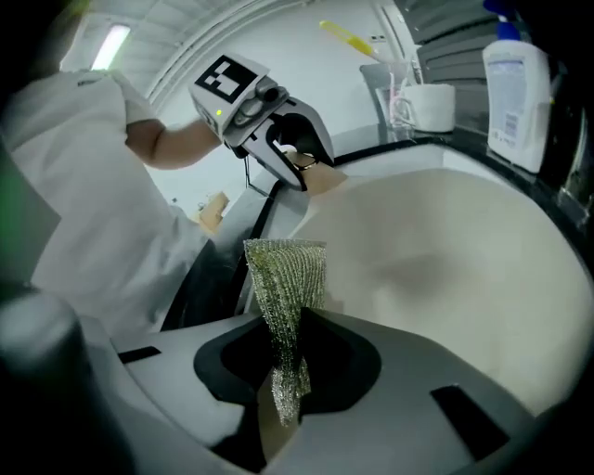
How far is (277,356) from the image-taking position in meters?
0.08

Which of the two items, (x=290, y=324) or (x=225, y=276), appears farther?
(x=225, y=276)

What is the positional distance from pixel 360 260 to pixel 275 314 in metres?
0.12

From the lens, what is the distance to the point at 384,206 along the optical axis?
0.449ft

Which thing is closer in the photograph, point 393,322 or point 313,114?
point 393,322

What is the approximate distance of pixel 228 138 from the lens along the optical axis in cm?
14.6

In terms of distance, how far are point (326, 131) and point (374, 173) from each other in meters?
0.10

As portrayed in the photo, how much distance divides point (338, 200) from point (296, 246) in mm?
73

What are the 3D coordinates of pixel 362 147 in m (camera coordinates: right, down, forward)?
(0.120, -0.160, 0.208)

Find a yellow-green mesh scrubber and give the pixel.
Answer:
[283,287]

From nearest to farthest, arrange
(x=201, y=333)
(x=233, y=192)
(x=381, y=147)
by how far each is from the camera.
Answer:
(x=201, y=333)
(x=381, y=147)
(x=233, y=192)

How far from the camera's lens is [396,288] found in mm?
133

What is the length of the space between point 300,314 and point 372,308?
95 millimetres

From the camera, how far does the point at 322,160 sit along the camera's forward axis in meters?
0.18

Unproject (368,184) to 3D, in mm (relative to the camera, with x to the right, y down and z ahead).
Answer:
(82, -59, 140)

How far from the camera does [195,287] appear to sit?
124 millimetres

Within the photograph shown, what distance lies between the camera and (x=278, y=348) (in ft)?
0.27

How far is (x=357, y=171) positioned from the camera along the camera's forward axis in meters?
0.21
